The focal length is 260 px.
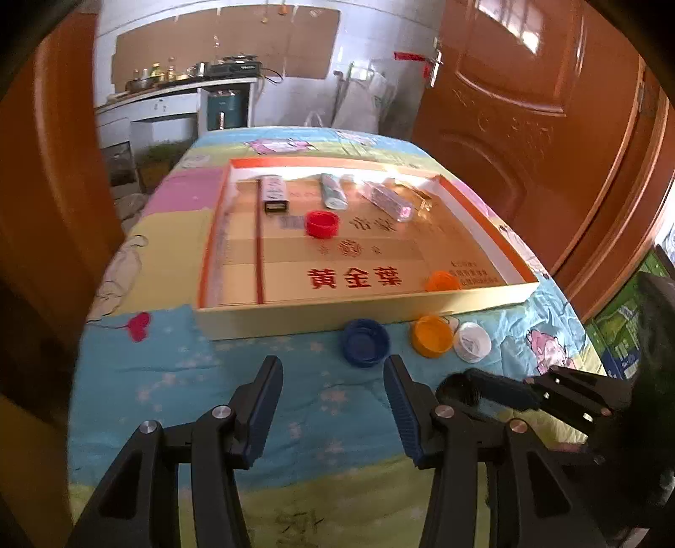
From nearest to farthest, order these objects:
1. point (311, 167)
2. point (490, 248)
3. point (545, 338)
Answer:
point (545, 338) < point (490, 248) < point (311, 167)

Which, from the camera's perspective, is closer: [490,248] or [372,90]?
[490,248]

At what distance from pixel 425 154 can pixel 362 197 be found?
0.391 m

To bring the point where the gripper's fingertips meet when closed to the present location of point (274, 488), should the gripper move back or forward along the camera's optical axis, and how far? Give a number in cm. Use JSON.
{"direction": "back", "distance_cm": 2.9}

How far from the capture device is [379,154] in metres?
0.452

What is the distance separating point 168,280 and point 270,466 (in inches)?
5.99

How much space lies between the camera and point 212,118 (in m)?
1.228

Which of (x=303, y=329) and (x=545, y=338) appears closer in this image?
(x=303, y=329)

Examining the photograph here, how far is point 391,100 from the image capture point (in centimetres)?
127.2

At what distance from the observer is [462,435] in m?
0.063

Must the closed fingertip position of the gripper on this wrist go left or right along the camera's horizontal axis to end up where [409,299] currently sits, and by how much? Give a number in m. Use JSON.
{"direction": "right", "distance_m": 0.048}

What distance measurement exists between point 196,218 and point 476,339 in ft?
0.906

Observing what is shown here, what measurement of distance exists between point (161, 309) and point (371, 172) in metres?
0.296

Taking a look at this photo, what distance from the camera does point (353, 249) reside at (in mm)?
222

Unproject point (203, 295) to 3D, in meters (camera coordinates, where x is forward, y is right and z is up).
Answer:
(0.142, -0.079, 0.000)

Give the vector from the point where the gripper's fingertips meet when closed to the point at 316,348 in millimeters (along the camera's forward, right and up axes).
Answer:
(31, -12, 1)

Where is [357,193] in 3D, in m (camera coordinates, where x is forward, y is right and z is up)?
(0.303, 0.028, 0.126)

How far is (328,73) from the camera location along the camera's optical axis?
1.443m

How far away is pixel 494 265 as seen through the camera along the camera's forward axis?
0.260m

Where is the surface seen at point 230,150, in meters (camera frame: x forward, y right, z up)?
(0.375, -0.182, 0.253)

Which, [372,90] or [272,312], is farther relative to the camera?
[372,90]

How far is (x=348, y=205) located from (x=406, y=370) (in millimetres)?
219

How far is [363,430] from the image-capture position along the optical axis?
0.435 feet

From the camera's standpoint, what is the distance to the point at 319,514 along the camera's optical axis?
0.096 metres

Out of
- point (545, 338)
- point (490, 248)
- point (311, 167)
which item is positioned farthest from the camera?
point (311, 167)

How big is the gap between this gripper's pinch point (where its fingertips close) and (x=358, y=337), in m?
0.036

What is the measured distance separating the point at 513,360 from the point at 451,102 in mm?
947
